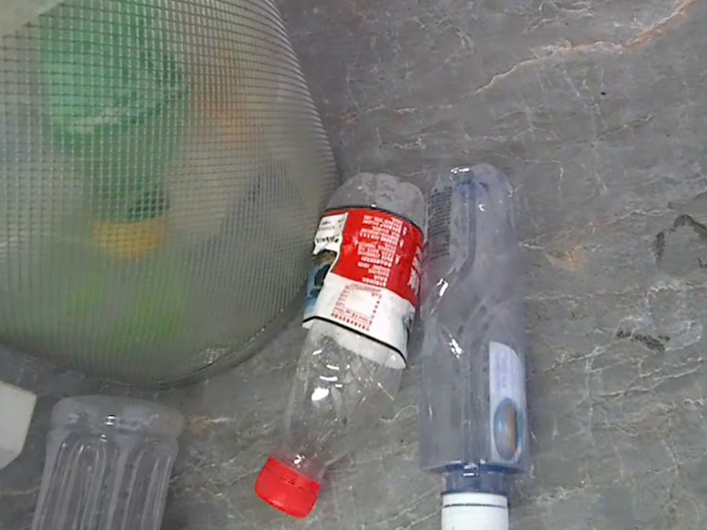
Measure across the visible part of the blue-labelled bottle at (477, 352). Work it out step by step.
Real span ≈ 5.4 cm
Opposite edges: (418, 354), (523, 352)
Span in the image = √((523 - 418)² + (354 - 352)²) = 105 px
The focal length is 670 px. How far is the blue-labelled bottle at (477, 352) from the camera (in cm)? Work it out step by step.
Depth = focal length · real span / span in the image = 670 · 5.4 / 105 = 34.5 cm
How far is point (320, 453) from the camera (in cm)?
35.2
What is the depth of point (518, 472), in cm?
32.9
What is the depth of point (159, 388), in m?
0.406
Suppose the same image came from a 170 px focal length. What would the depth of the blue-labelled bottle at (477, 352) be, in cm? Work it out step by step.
Depth = focal length · real span / span in the image = 170 · 5.4 / 105 = 8.7 cm
